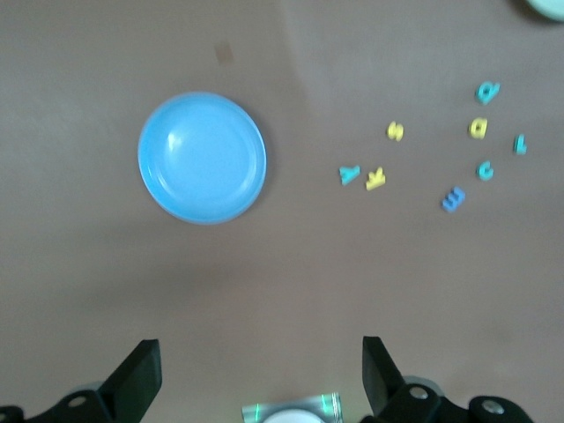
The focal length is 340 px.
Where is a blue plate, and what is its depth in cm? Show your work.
Location: (201, 158)
Edge pixels: (202, 92), (202, 224)
Span in pixels = 224 - 92 = 132 px
True span ≈ 20.3 cm
Depth = focal length · true span / span in pixels = 340 · 20.3 / 132 = 52.3 cm
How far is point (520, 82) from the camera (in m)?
0.54
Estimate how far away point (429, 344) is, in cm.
64.8
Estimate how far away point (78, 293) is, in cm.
60.4
